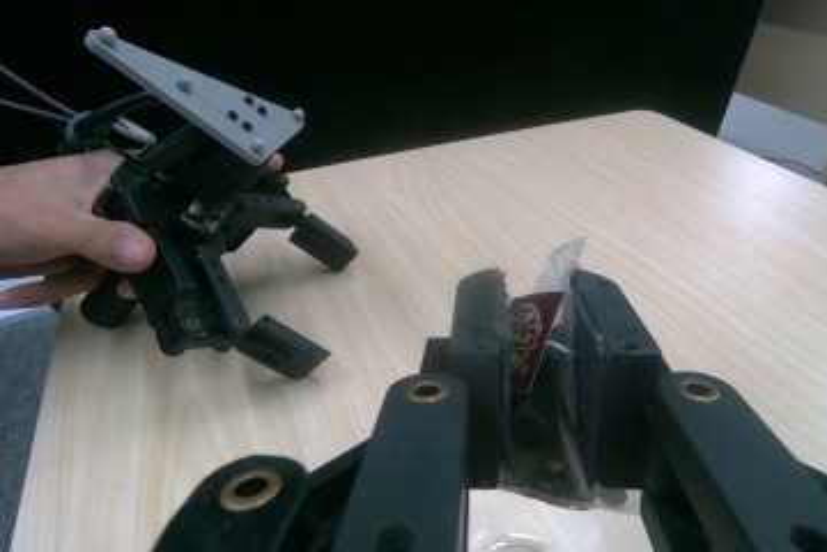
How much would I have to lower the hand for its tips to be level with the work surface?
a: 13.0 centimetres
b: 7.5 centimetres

a

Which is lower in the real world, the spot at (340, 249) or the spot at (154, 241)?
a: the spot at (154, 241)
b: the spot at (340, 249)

b

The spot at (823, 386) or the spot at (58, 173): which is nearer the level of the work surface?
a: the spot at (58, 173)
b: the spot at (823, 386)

b

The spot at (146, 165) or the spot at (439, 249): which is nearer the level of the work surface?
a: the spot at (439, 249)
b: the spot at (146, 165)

a

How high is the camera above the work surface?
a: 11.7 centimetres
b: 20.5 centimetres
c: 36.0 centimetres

b

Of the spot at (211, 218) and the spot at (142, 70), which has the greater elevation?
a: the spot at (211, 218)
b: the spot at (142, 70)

b

